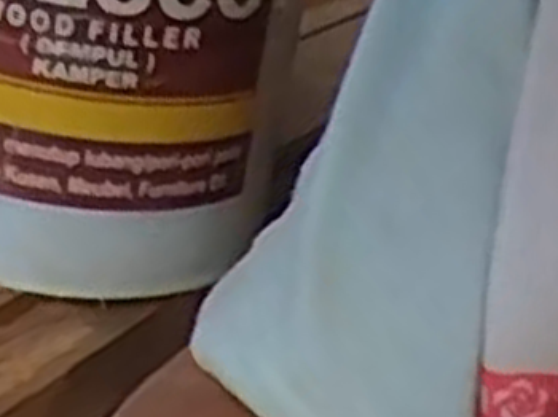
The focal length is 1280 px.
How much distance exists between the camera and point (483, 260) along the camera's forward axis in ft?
0.855

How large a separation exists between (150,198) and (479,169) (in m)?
0.263

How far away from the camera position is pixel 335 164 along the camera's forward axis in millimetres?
278

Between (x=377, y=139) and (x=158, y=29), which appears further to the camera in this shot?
(x=158, y=29)

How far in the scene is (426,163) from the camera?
0.260 meters

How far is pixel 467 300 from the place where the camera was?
10.47 inches

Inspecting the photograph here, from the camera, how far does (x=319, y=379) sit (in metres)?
0.277

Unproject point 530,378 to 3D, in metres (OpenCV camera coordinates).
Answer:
(0.053, 0.036, 0.271)

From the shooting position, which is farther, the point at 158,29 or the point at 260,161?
the point at 260,161

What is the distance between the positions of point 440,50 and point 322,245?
4.9 cm

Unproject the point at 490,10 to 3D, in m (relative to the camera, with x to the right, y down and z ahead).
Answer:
(0.043, -0.040, 0.256)

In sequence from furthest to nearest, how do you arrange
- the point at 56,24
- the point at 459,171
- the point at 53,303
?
the point at 53,303
the point at 56,24
the point at 459,171

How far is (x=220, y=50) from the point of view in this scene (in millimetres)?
486

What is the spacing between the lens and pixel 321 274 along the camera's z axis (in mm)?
275

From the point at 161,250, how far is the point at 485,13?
0.284 metres

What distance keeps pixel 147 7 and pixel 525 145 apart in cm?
24.6

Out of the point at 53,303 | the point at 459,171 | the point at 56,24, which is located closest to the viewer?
the point at 459,171

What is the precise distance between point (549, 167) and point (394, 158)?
34mm

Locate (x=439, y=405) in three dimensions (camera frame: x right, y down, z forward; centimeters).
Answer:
(3.5, 4.3, 27.9)

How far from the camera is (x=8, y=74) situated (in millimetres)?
479

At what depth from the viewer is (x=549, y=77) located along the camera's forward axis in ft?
0.793

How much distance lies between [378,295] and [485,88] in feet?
0.161
